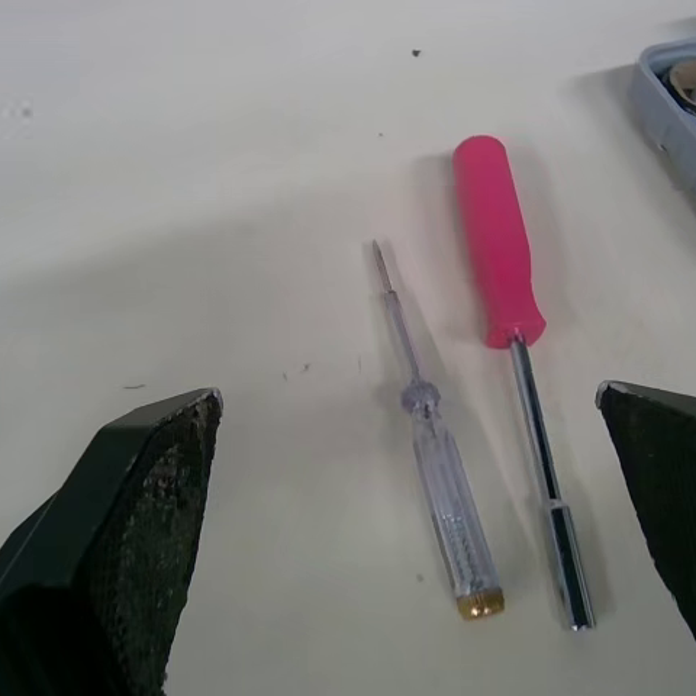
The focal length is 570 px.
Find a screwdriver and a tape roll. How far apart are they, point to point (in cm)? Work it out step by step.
Screwdriver: at (466, 554), depth ≈ 16.1 cm
Tape roll: at (688, 76), depth ≈ 23.5 cm
Gap in the image plane ≈ 20.3 cm
Depth gap = 23.5 − 16.1 = 7.4 cm
Total distance = √(gap in the image plane² + depth gap²) = √(20.3² + 7.4²) = 21.6 cm
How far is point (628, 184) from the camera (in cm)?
22.1
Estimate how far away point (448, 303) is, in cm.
19.6
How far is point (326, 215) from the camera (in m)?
0.213
